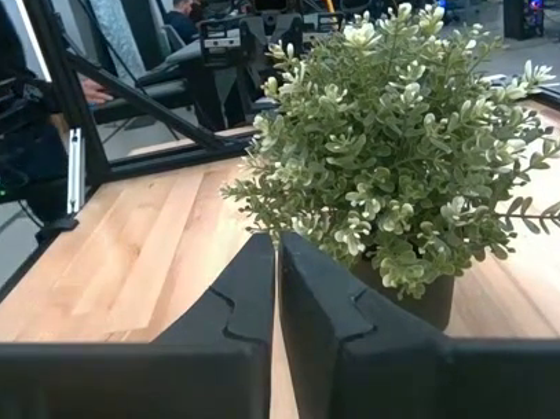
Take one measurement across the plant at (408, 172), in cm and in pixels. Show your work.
Actual size ~ 13.4 cm
Edges: (371, 257), (472, 28)
Size in the image = sqrt((472 - 371)**2 + (257 - 28)**2) = 250 px
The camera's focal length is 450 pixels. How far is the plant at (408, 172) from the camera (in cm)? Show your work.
Depth = focal length * actual size / size in the image = 450 * 13.4 / 250 = 24.1 cm
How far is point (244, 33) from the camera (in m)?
0.550
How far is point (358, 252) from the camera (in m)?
0.214
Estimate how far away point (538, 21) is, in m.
4.438
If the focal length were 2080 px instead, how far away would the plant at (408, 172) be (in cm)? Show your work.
Depth = focal length * actual size / size in the image = 2080 * 13.4 / 250 = 111.5 cm
